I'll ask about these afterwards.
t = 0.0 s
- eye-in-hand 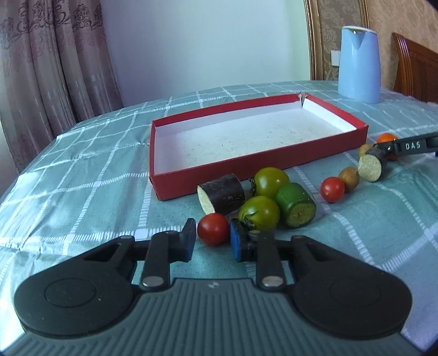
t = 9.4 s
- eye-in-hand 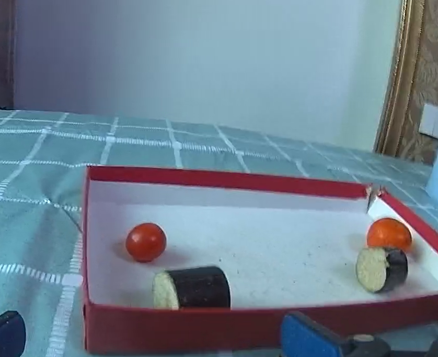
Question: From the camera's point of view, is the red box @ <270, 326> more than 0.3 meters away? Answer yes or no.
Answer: no

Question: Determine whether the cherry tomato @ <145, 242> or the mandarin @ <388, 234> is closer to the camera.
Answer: the cherry tomato

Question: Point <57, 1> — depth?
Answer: 1.138 meters

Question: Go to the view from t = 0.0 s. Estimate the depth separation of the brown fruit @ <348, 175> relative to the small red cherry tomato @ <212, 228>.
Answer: 0.028 meters

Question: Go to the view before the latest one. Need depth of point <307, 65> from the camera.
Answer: 1.009 meters

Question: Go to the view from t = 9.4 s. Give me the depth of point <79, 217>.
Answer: 0.310 meters

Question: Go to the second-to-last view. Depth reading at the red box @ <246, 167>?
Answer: 0.219 meters

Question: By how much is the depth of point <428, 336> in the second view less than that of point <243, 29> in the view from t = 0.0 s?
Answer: 0.707 meters

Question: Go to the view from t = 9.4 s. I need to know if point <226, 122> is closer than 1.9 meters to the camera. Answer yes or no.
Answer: yes

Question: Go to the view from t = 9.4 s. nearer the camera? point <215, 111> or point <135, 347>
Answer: point <135, 347>

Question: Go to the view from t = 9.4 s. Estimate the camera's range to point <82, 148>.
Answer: 0.474 meters

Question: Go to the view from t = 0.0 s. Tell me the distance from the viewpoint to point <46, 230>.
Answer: 0.189 meters

